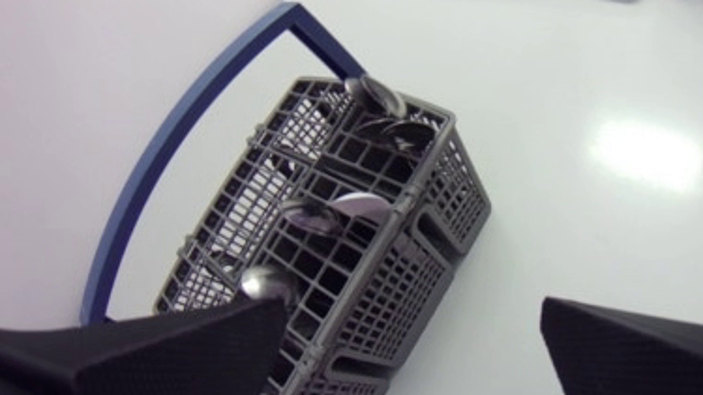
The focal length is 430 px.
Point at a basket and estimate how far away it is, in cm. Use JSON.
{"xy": [370, 274], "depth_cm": 22.6}
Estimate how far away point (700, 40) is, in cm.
32.6
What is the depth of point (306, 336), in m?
0.214
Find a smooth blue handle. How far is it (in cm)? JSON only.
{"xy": [287, 19], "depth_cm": 20.0}
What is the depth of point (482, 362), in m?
0.287
